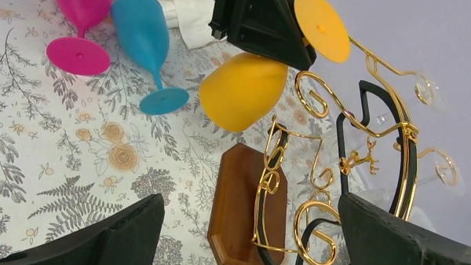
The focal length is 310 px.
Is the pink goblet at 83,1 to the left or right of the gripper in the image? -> left
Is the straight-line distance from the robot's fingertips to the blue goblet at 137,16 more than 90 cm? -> no
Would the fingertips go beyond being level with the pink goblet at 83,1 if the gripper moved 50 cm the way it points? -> yes
